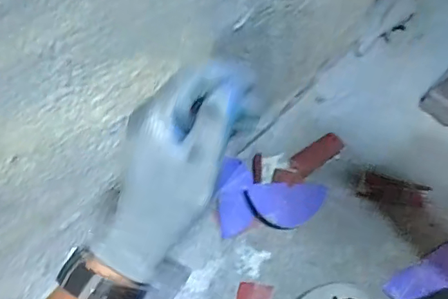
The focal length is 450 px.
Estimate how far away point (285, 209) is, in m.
0.764
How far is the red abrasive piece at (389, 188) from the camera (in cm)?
78.9
